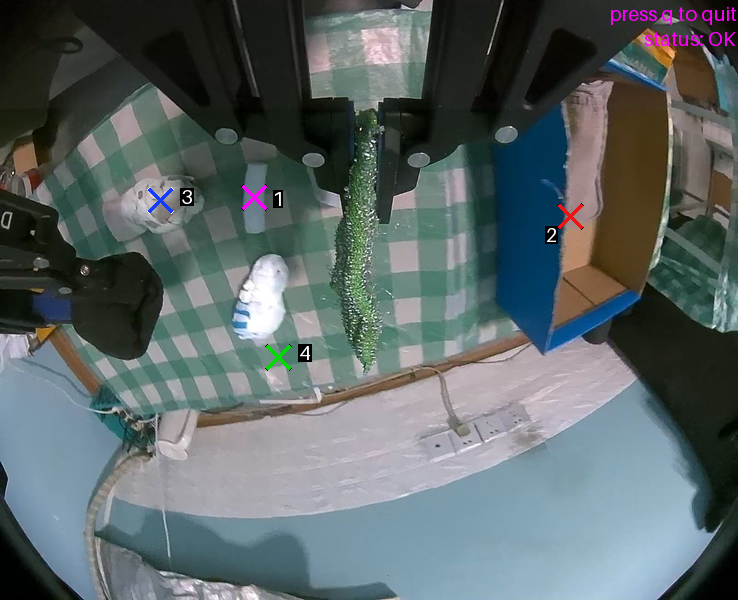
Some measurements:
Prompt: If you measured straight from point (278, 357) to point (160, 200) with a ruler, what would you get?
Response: 23.6cm.

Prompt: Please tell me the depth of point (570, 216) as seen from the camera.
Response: 28.6cm.

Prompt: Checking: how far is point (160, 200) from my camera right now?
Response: 18.4cm.

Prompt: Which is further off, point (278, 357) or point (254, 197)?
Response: Point (278, 357).

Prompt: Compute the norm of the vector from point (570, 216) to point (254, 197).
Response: 36.4cm.

